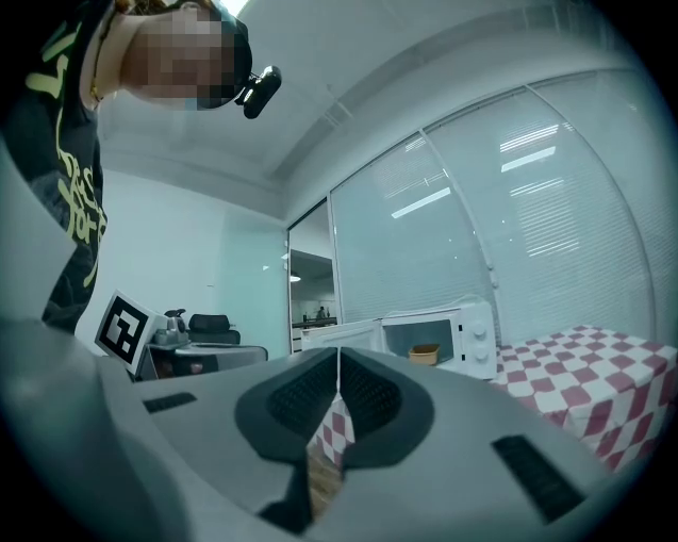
Q: Could you estimate how far the tan container is from the camera?
A: 1.7 feet
Q: Between point <295, 281> and point <326, 299>, what's the distance?
A: 1.8 feet
